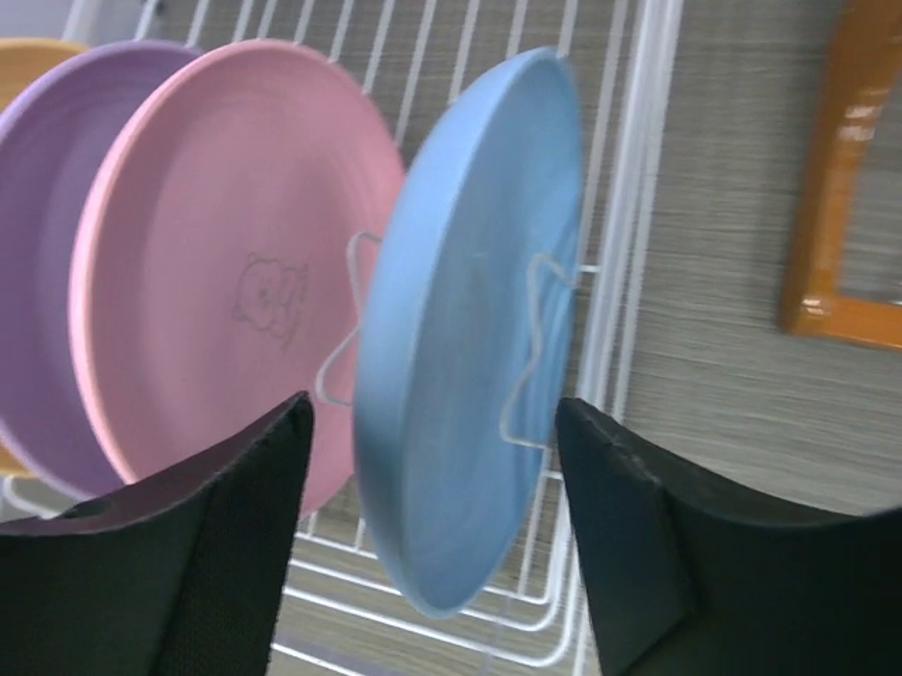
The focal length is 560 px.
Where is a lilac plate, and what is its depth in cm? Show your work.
Pixel: (61, 127)
Opposite edges: (31, 467), (106, 46)
Apparent size = sqrt((106 - 31)**2 + (467 - 46)**2) = 428 px
Real size ~ 14.7 cm
Distance from the camera = focal length * real size / apparent size = 560 * 14.7 / 428 = 19.2 cm
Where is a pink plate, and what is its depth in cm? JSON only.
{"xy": [233, 193], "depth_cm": 21.0}
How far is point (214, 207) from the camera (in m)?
0.203
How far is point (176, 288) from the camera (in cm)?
19.4
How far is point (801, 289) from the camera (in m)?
0.259
